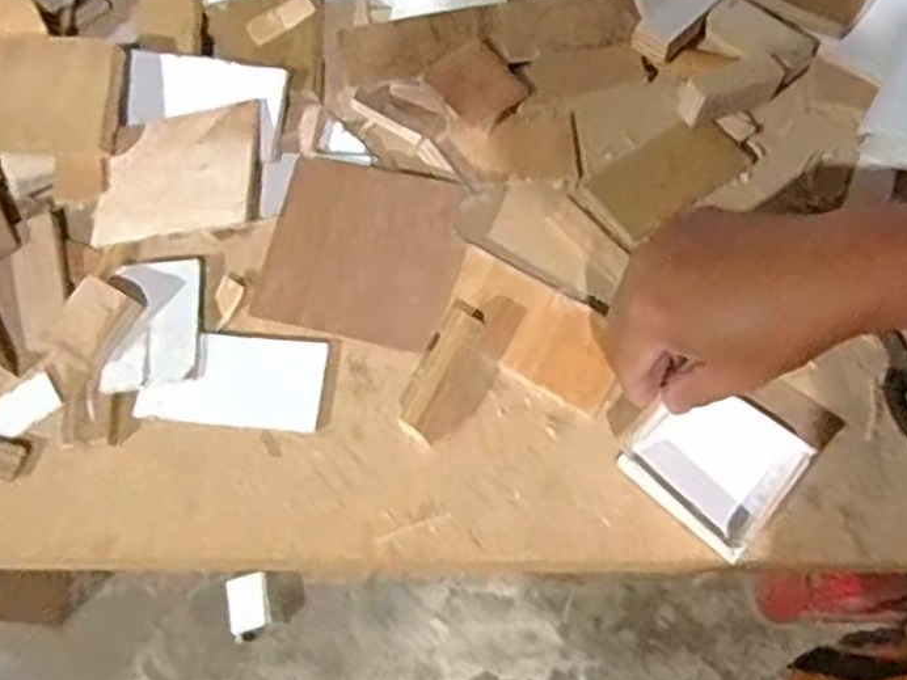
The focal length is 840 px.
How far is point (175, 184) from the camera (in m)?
0.486
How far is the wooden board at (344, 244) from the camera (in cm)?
48.2
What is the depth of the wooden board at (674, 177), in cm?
50.6
